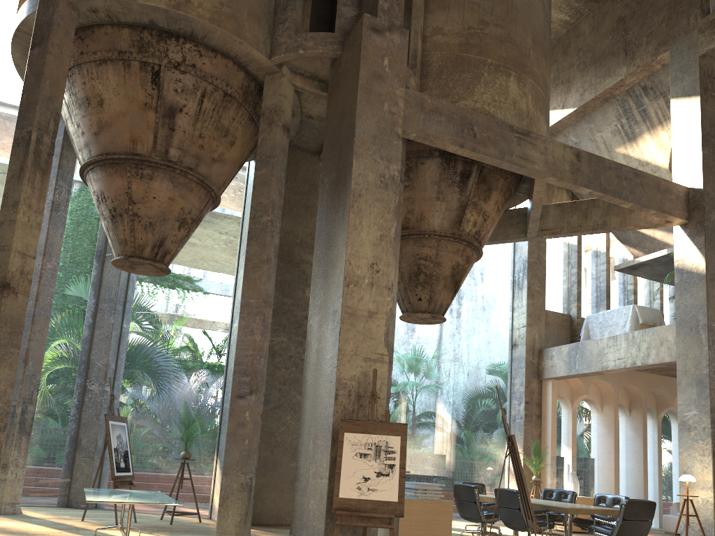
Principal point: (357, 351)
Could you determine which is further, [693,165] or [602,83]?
[602,83]

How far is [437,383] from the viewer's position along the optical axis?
2217 inches

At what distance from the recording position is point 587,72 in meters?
13.8

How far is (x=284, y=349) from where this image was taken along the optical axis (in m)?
10.2

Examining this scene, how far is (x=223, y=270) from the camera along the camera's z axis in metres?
52.5

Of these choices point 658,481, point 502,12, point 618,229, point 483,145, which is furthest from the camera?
point 658,481

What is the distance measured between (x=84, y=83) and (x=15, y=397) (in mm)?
4627

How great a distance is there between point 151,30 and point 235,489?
19.3ft

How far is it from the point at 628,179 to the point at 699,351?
314 cm

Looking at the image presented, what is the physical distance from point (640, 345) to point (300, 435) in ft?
25.3

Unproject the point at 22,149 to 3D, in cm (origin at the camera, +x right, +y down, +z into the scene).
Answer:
(-381, -229, 699)

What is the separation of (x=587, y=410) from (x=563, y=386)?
46.0m

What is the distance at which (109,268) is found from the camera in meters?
11.2

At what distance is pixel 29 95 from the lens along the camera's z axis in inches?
281

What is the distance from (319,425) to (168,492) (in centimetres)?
3360

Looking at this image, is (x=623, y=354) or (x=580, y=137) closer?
(x=623, y=354)

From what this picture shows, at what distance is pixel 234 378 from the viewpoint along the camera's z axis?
7.81 metres

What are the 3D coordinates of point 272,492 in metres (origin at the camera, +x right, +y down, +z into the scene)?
(-1.40, 2.33, 10.09)

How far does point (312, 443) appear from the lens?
703cm

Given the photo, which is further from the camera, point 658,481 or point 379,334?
point 658,481

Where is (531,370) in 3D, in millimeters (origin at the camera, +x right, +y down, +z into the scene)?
(4069, 453, 14390)

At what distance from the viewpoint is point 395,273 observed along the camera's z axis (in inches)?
351

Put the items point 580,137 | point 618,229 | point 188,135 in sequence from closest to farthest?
point 188,135, point 618,229, point 580,137
